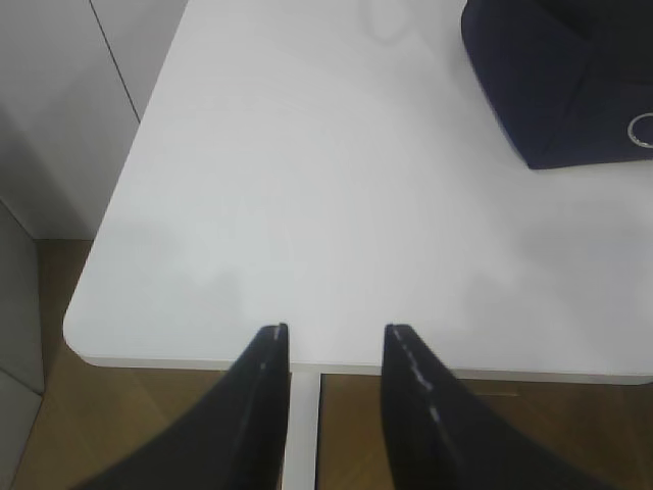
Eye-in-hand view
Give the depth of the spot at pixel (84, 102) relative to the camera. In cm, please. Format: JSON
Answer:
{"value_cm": 95.3}
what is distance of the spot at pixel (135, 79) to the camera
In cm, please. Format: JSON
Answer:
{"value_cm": 91.4}
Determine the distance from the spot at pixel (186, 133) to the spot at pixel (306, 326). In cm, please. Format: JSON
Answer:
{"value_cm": 23.1}
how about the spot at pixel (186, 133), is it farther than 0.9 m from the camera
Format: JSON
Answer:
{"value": false}
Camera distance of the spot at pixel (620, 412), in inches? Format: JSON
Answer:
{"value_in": 39.1}
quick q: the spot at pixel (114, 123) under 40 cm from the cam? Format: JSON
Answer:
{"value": false}
